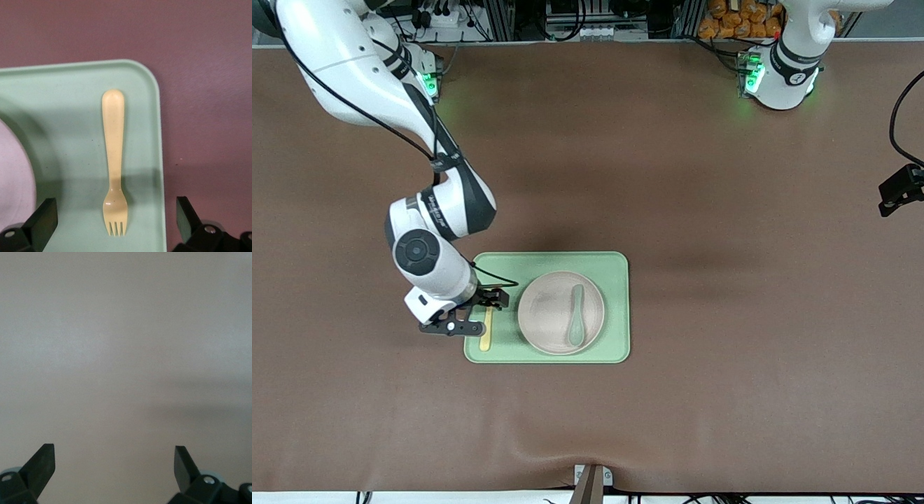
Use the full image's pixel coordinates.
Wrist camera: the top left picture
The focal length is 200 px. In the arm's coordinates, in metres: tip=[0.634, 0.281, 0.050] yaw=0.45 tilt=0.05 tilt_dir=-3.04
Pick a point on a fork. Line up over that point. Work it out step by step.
Fork: pixel (113, 163)
Going straight down, the gripper lands at: (121, 179)
Offset right in the picture: about -0.007 m
Offset up in the picture: about 0.018 m
Picture right, in the arm's axes = (cos(yaw), sin(yaw)) = (cos(0.45), sin(0.45)) = (0.900, 0.435)
Picture up, in the arm's axes = (-sin(yaw), cos(yaw)) = (-0.435, 0.900)
Move = offset right * picture right + offset up * picture up = -0.007 * (0.900, 0.435) + 0.018 * (-0.435, 0.900) = (-0.014, 0.013) m
Goal = tip + move = (0.634, 0.281) + (-0.014, 0.013) = (0.620, 0.294) m
Distance to move = sqrt((-0.014)^2 + 0.013^2) = 0.019 m
Lined up to begin with (within 0.02 m)? 0.019 < 0.02, so yes
